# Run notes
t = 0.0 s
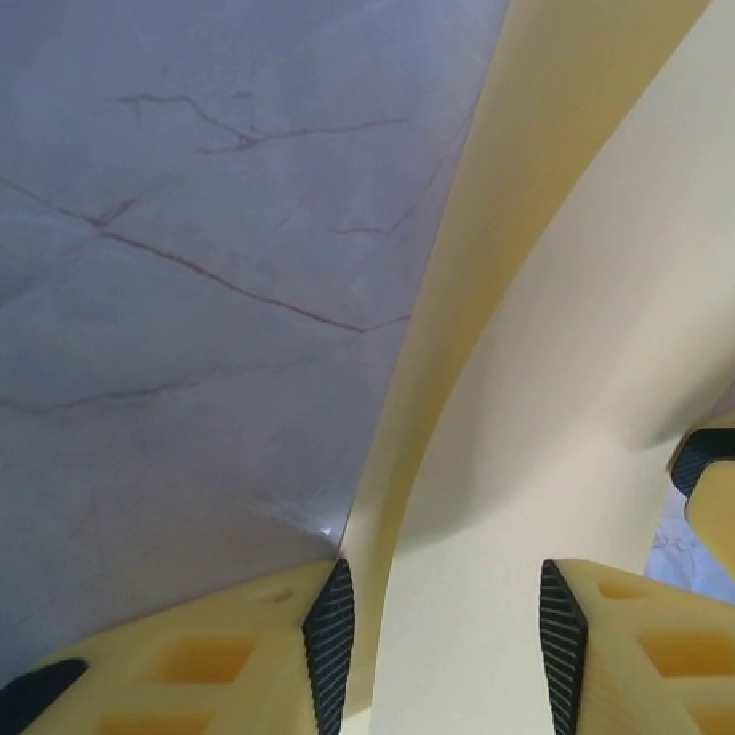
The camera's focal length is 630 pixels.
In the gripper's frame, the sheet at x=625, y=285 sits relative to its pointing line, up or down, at 1.5 inches up.
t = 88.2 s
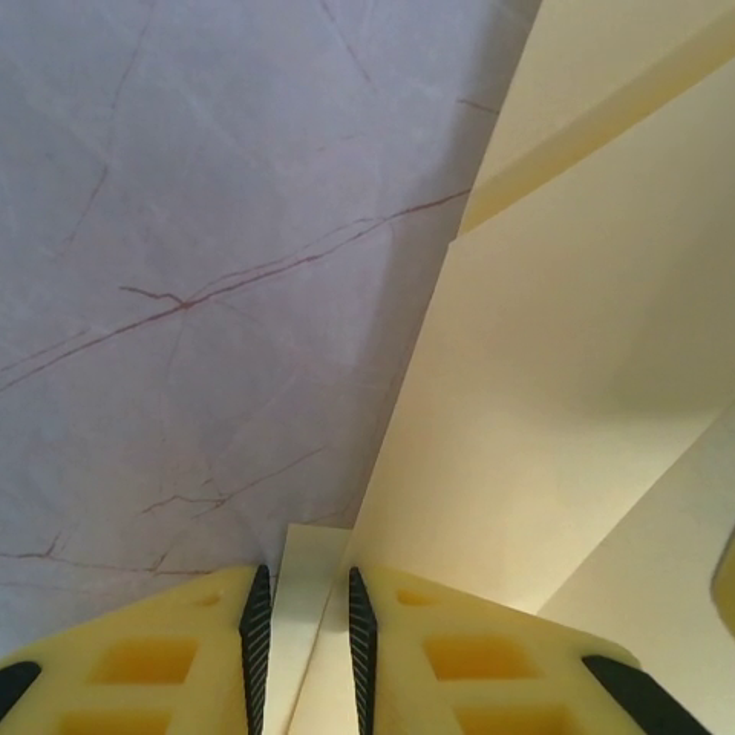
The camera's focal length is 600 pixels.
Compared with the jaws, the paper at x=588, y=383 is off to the right.
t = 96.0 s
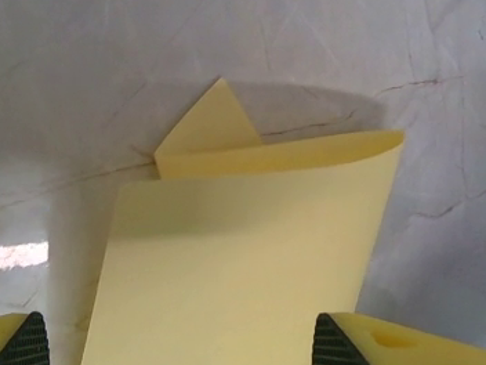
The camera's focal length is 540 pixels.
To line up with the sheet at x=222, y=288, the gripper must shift right.
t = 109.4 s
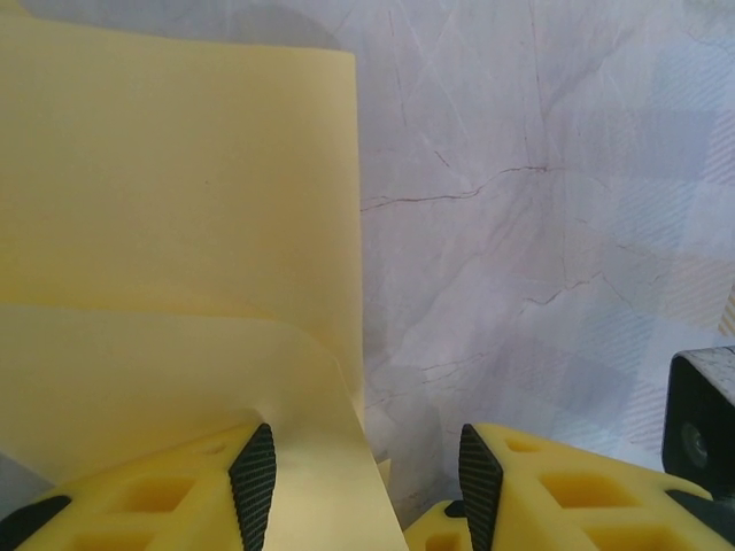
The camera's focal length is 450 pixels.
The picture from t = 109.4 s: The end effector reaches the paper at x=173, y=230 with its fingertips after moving 1.2 inches to the left, 1.9 inches up and 0.1 inches back.
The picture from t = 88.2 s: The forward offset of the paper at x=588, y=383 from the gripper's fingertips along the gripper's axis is 0.4 inches.
